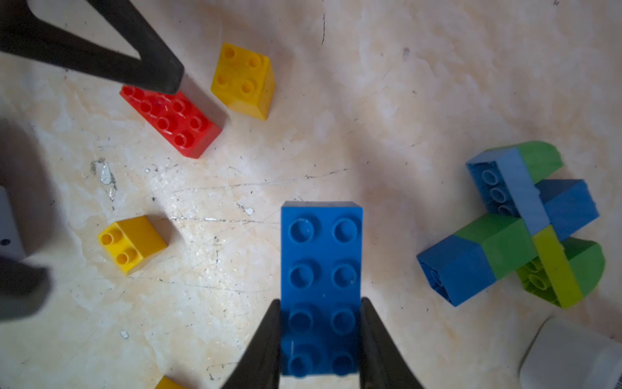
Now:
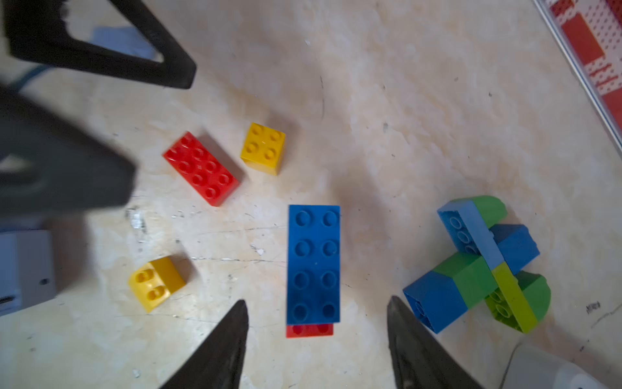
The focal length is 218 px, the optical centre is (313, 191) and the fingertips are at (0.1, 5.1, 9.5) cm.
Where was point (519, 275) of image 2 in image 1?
[567, 242]
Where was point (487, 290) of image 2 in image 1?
[523, 260]
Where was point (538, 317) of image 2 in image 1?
[585, 291]
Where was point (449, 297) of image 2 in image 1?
[474, 266]
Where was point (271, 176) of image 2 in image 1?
[258, 121]
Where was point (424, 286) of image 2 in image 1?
[443, 253]
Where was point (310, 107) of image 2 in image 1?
[307, 26]
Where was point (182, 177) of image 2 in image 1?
[147, 121]
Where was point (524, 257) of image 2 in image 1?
[577, 220]
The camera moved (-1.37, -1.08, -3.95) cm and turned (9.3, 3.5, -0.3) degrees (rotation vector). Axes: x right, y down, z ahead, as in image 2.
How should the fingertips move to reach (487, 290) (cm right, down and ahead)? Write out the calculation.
Match in image 1: (523, 260)
Lens distortion: small
Without the rotation = (523, 260) rotated by (-9.3, -3.5, 0.3) degrees = (511, 297)
Disparity in x = 511 − 487 = 24 px
Pixels from centre = 511 − 313 = 198 px
Depth = (focal length × move right − pixels from centre × move ahead) / disparity = (218 × (-1.37) − 198 × (-3.95)) / 24 = (-298.66 − (-782.1)) / 24 = 483.44 / 24 = 20.1 cm
Right of the camera ≈ 16.1 cm
Down from the camera ≈ 8.6 cm
Offset = (right, down, depth) − fingertips = (16.1, 8.6, 20.1) − (0.1, 5.1, 9.5) = (16.0, 3.5, 10.6) cm
Is that point where the fingertips would close? no
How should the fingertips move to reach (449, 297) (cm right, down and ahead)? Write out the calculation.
Match in image 1: (474, 266)
Lens distortion: small
Without the rotation = (474, 266) rotated by (-9.3, -3.5, 0.3) degrees = (464, 305)
Disparity in x = 464 − 449 = 15 px
Pixels from centre = 464 − 313 = 151 px
Depth = (focal length × move right − pixels from centre × move ahead) / disparity = (218 × (-1.37) − 151 × (-3.95)) / 15 = (-298.66 − (-596.45)) / 15 = 297.79 / 15 = 19.9 cm
Right of the camera ≈ 12.5 cm
Down from the camera ≈ 9.0 cm
Offset = (right, down, depth) − fingertips = (12.5, 9.0, 19.9) − (0.1, 5.1, 9.5) = (12.4, 3.9, 10.4) cm
Is that point where the fingertips would close? no
